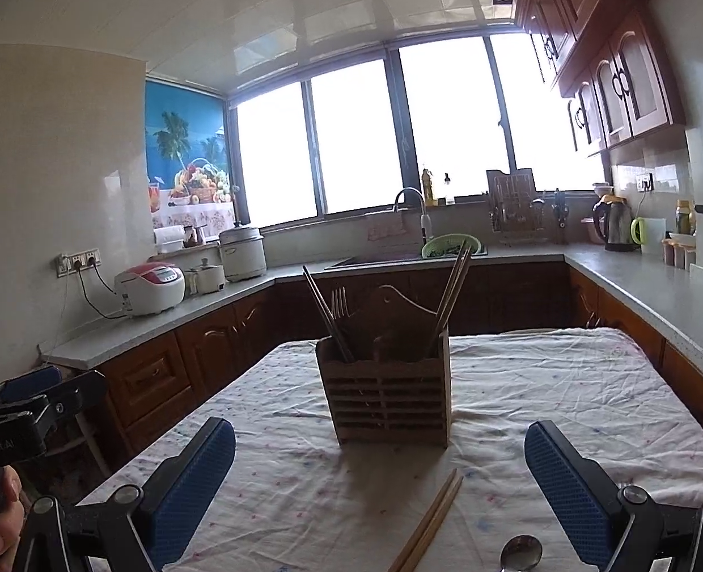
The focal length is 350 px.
Next: the spot at x=215, y=75 or the spot at x=241, y=101, which is closer to the camera?
=> spot at x=215, y=75
Tell which is farther away: the spot at x=267, y=248 or the spot at x=327, y=517.
=> spot at x=267, y=248
Find out if the spot at x=444, y=226 is farther than 4 m from the camera
=> Nope
What's the range from the camera to the spot at x=311, y=70, in metres?
=> 2.23
How far off is the spot at x=282, y=137 from whoever took this picture, in metres?
=> 2.45
